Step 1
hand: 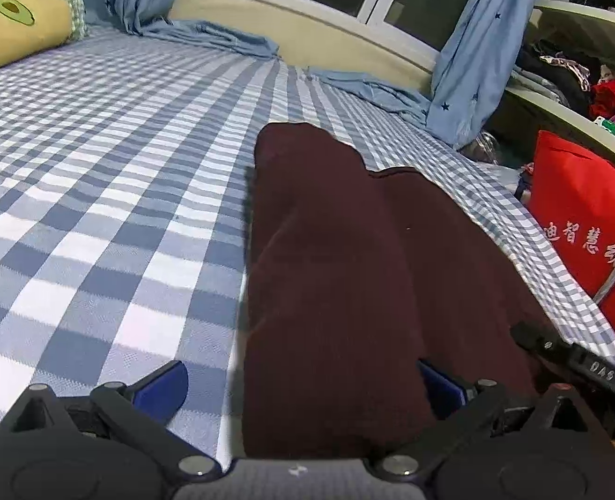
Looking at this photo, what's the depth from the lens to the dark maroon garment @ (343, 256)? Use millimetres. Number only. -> 186
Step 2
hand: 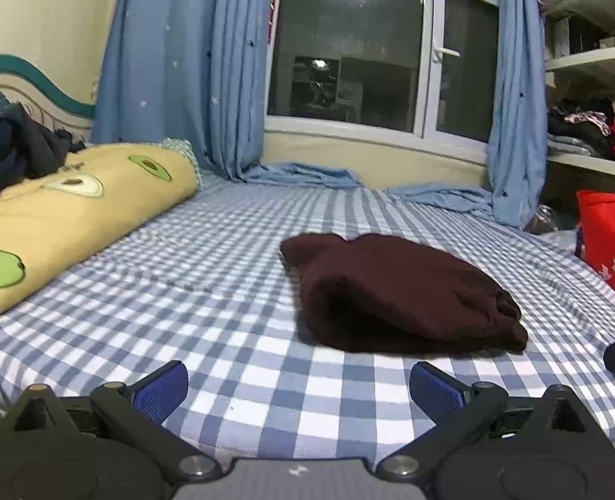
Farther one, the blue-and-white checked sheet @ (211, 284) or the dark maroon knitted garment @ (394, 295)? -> blue-and-white checked sheet
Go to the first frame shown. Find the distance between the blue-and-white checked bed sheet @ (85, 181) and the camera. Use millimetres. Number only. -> 246
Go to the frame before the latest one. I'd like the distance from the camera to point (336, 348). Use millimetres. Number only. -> 139
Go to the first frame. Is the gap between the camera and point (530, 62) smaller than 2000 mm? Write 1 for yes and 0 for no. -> 1
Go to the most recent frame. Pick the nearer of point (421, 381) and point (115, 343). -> point (421, 381)
